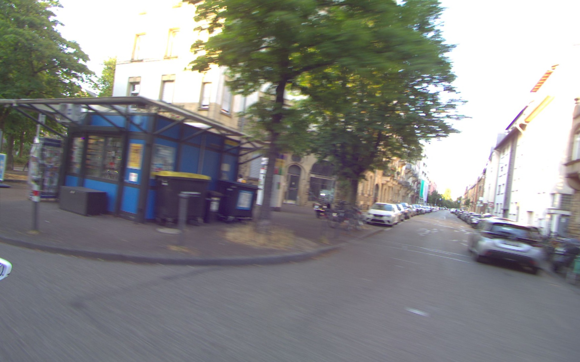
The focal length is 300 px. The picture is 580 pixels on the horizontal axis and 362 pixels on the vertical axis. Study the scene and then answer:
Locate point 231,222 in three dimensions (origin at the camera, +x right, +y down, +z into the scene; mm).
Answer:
(-1868, 1009, 9303)

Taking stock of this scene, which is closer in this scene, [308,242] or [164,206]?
[164,206]

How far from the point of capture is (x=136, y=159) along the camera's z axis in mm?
7532

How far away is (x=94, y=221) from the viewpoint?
22.8 feet

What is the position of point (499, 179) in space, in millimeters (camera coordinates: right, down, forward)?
(33409, -1459, 47880)

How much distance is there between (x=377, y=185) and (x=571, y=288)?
29.5m

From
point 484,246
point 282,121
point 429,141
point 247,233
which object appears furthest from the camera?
point 429,141

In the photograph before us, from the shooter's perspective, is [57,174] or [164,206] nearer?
[164,206]

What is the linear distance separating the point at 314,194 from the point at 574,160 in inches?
744

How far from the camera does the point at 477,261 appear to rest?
989 centimetres

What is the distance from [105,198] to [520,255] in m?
12.0

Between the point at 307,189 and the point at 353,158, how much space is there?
380 inches

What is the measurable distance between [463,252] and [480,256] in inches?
86.8

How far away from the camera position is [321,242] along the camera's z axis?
9.22 metres

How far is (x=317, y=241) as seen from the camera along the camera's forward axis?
28.3 feet

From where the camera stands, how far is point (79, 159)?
893 cm

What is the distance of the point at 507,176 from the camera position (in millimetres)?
40600

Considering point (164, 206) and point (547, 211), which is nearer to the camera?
point (164, 206)

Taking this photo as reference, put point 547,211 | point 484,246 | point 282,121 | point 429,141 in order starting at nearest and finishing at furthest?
point 282,121
point 484,246
point 429,141
point 547,211

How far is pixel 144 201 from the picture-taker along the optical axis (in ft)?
24.1

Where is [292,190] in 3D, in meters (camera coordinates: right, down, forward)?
(0.08, 0.08, 23.84)

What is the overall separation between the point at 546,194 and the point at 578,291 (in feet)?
74.9

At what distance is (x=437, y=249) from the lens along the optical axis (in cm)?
1168
